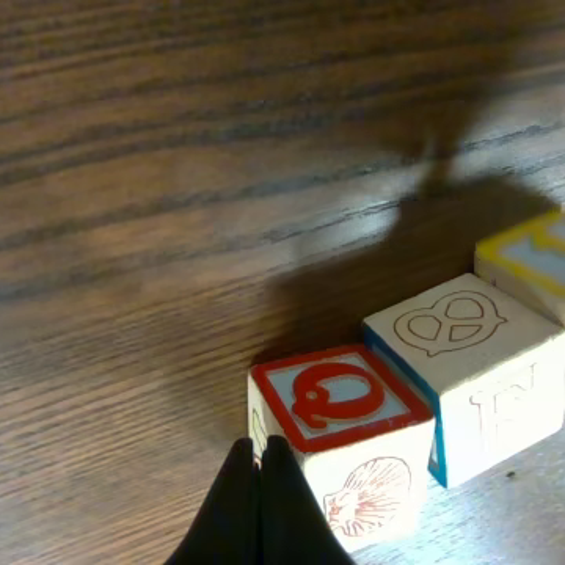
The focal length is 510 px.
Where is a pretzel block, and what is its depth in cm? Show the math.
Location: (331, 400)
Opposite edges: (279, 361), (418, 510)
Size in pixels = sqrt((418 - 279)^2 + (510 - 361)^2) = 204 px
True size ≈ 4.1 cm
Depth = focal length * true size / size in pixels = 510 * 4.1 / 204 = 10.2 cm
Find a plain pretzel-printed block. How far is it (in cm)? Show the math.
Location: (477, 350)
Opposite edges: (439, 286), (521, 449)
Size in pixels = sqrt((521 - 439)^2 + (449 - 286)^2) = 182 px
True size ≈ 3.9 cm
Depth = focal length * true size / size in pixels = 510 * 3.9 / 182 = 10.9 cm
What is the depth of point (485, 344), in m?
0.104
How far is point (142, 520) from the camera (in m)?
0.124
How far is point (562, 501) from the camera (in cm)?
18.9
